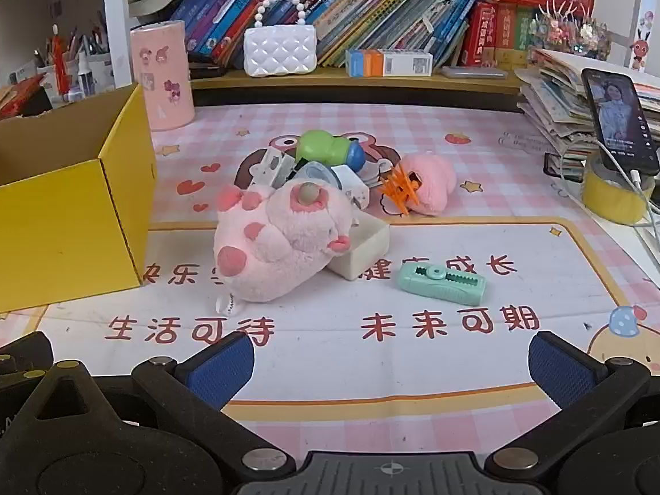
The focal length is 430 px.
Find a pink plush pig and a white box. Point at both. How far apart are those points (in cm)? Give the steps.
Pink plush pig: pixel (279, 242), depth ≈ 27.8 cm
White box: pixel (362, 251), depth ≈ 33.8 cm
Offset in the image plane ≈ 5.2 cm
Depth offset = 33.8 − 27.8 = 6.0 cm
Total distance = √(offset in the image plane² + depth offset²) = √(5.2² + 6.0²) = 7.9 cm
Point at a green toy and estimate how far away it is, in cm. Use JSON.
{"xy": [325, 148], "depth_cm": 45.6}
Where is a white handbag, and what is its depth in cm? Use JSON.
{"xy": [282, 51], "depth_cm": 65.7}
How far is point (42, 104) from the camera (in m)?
0.63
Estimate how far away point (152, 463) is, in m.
0.05
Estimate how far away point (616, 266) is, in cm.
37.5
